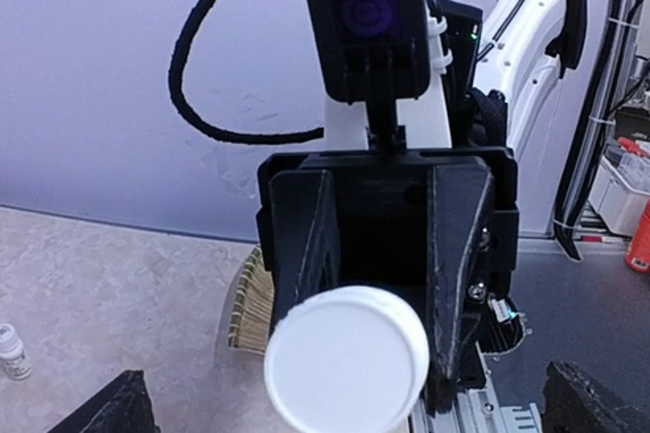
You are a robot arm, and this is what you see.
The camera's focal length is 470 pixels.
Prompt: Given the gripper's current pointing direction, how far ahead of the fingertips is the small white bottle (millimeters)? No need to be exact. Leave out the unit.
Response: 164

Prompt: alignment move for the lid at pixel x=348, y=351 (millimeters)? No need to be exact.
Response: left 0 and up 22

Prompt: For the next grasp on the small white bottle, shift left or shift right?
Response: left

